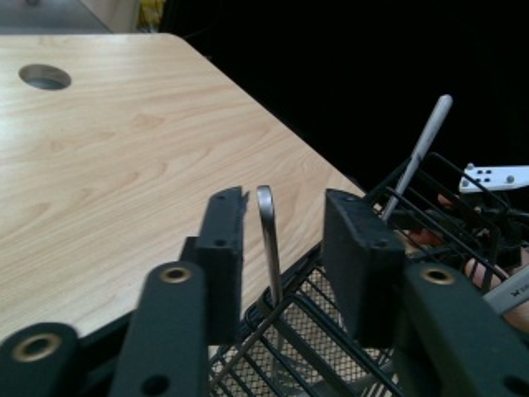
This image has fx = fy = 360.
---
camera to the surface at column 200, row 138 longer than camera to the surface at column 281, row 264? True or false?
true
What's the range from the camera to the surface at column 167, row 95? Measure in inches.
17.5 inches
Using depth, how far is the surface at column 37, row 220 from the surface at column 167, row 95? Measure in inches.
9.5 inches
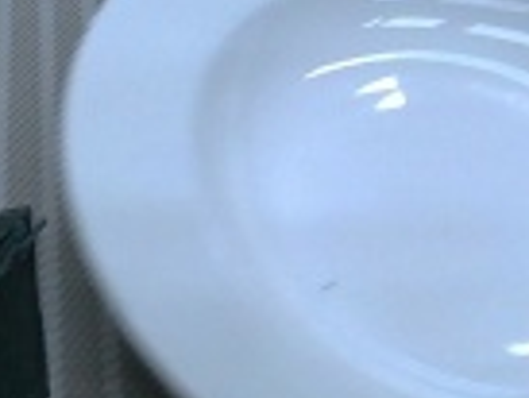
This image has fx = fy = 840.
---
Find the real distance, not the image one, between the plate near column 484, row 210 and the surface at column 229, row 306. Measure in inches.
3.5 inches
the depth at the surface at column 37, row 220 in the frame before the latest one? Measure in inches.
10.2 inches
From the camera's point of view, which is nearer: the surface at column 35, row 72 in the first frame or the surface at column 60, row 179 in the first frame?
the surface at column 60, row 179 in the first frame
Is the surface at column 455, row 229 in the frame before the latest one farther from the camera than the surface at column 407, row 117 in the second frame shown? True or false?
true
